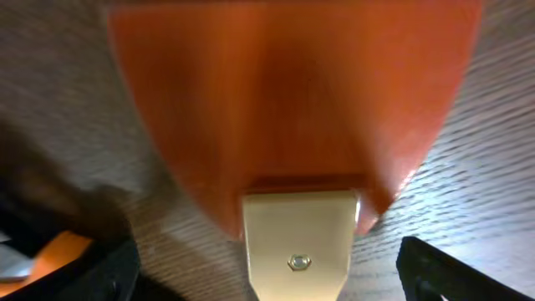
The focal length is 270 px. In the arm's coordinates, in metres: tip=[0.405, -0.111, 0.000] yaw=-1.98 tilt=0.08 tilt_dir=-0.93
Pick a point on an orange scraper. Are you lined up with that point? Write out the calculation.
Orange scraper: pixel (294, 92)
Spot straight below the gripper: (264, 249)
Offset right in the image ≈ 0.009 m
Offset up in the image ≈ 0.053 m
Image right, in the arm's axes = (cos(yaw), sin(yaw)) = (cos(-1.98), sin(-1.98)) = (-0.398, -0.917)
Image up, in the arm's axes = (-sin(yaw), cos(yaw)) = (0.917, -0.398)
Move = offset right × image right + offset up × image up = 0.009 × (-0.398, -0.917) + 0.053 × (0.917, -0.398) = (0.045, -0.029) m
Goal = tip + move = (0.405, -0.111) + (0.045, -0.029) = (0.450, -0.140) m
Distance to move = √(0.045² + (-0.029)²) = 0.054 m
Lined up (within 0.02 m)? 0.054 ≥ 0.02, so no
